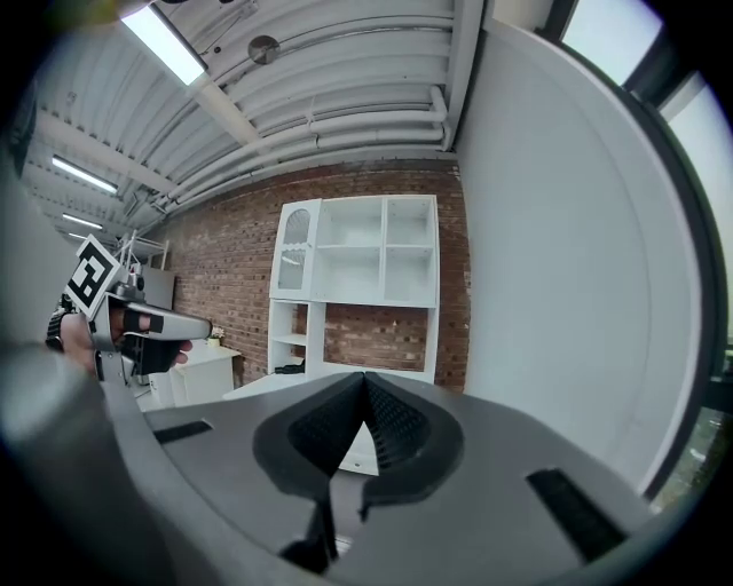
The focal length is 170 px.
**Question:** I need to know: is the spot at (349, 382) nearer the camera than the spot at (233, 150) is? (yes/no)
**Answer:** Yes

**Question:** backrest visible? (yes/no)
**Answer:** No

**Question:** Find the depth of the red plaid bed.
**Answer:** This photo doesn't show any red plaid bed.

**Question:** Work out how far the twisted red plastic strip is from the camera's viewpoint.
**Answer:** The camera can't see the twisted red plastic strip from here.

